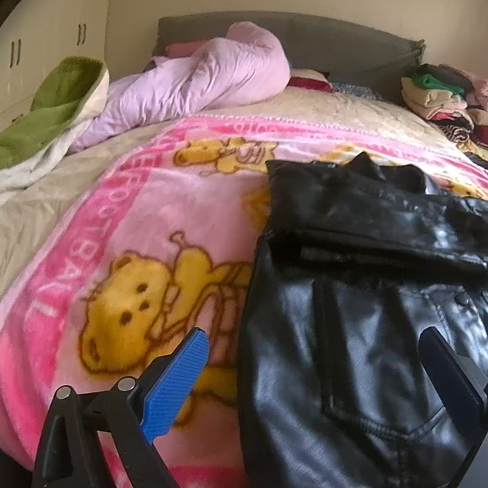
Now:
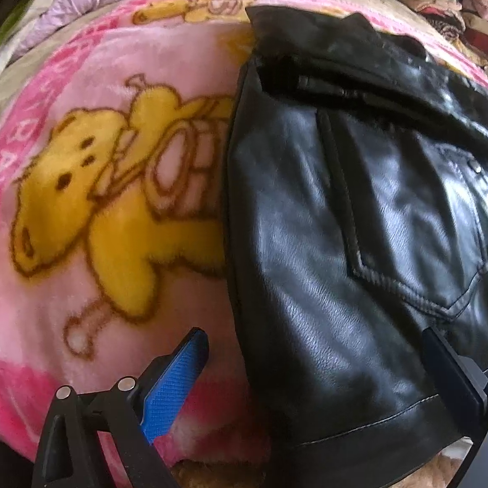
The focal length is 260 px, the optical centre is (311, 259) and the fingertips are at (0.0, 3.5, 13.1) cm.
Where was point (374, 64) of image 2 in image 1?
[368, 221]
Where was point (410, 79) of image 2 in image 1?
[403, 226]
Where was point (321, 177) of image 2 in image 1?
[310, 340]
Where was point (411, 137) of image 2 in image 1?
[394, 292]
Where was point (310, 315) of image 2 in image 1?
[289, 438]
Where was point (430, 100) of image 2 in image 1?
[418, 246]
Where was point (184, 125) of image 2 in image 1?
[215, 289]
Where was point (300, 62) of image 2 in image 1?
[302, 235]
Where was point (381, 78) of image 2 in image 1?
[371, 238]
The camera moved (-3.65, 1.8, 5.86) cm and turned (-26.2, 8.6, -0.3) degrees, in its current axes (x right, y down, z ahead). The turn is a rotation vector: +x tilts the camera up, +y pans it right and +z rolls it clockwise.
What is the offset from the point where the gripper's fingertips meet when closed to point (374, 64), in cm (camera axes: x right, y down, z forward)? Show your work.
Match in image 1: (368, 221)
Lens distortion: too large to triangulate
Depth by eye ≈ 18.8 cm
Right of the camera ≈ 5.9 cm
Down from the camera ≈ -18.3 cm
Offset = (right, down, depth) - fingertips = (5.9, -18.3, 18.8) - (0.0, 3.5, 13.1) = (5.9, -21.8, 5.7) cm
Would the fingertips close on that exact spot? no
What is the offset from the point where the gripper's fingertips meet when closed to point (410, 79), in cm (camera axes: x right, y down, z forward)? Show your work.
Match in image 1: (403, 226)
Lens distortion: too large to triangulate
Depth by eye ≈ 20.8 cm
Right of the camera ≈ 10.2 cm
Down from the camera ≈ -18.8 cm
Offset = (right, down, depth) - fingertips = (10.2, -18.8, 20.8) - (0.0, 3.5, 13.1) = (10.2, -22.3, 7.7) cm
Would the fingertips close on that exact spot? no
